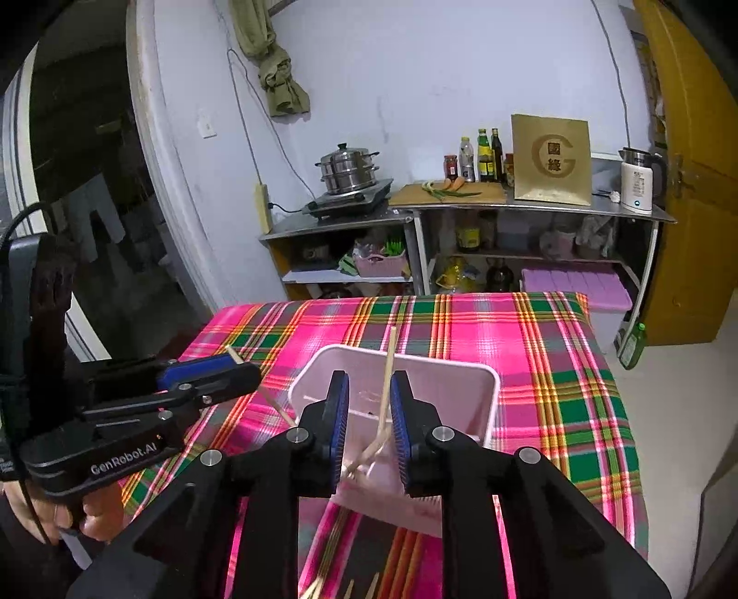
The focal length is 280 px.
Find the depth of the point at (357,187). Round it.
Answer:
115 cm
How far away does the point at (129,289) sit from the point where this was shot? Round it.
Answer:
232 cm
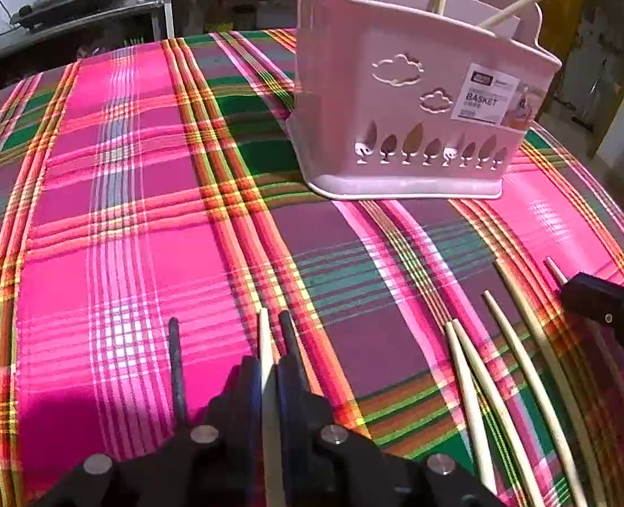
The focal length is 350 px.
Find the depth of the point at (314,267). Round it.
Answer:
16 cm
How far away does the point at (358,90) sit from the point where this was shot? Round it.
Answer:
15 cm
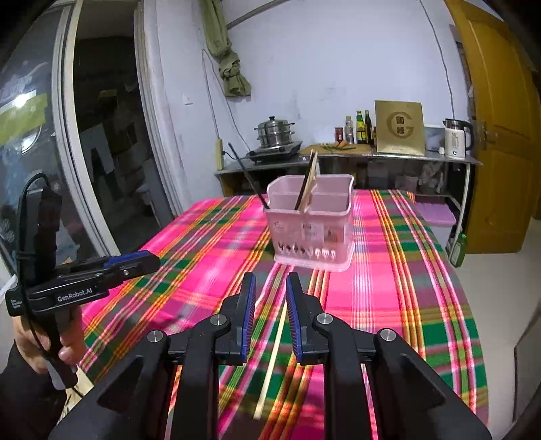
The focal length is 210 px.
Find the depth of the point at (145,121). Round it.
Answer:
112 cm
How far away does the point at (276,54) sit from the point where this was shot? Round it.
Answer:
126 cm
